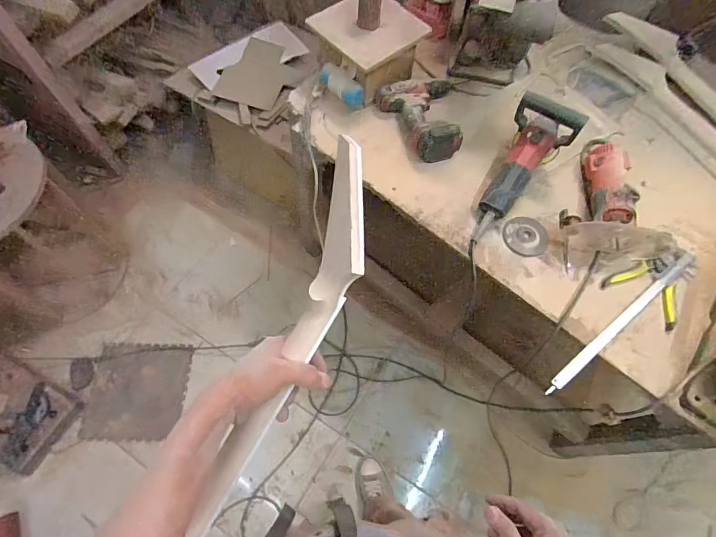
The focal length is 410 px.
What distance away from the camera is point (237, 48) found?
1461 mm

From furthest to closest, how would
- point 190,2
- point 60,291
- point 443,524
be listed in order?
point 190,2 → point 60,291 → point 443,524

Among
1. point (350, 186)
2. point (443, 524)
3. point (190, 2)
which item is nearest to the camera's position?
point (350, 186)

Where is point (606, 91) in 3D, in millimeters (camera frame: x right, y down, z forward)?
(609, -435, 1004)

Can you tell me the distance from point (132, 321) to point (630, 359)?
4.764ft

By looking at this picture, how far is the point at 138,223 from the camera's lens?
1584 mm

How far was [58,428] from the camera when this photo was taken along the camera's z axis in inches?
49.10

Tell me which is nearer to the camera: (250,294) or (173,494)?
(173,494)

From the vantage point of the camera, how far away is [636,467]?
129.0 centimetres

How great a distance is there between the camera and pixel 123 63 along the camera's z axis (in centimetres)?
144.2

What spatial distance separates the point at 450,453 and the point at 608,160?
0.957 meters

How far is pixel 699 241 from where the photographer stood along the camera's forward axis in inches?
31.87

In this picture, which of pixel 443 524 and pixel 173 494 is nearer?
pixel 173 494

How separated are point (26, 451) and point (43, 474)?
82 mm

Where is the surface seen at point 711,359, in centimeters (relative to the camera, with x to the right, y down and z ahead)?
(58.6, 15.1, 67.9)

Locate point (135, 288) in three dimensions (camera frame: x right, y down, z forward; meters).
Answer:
(-0.812, 0.074, 1.493)

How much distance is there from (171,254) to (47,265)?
384 mm

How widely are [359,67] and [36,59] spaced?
3.453 ft

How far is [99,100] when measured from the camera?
1.418 meters

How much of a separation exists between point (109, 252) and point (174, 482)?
140.1 cm

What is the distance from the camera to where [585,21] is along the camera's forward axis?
0.999 meters

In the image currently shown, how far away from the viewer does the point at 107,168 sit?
5.059ft

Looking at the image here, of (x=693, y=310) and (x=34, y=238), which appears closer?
(x=693, y=310)
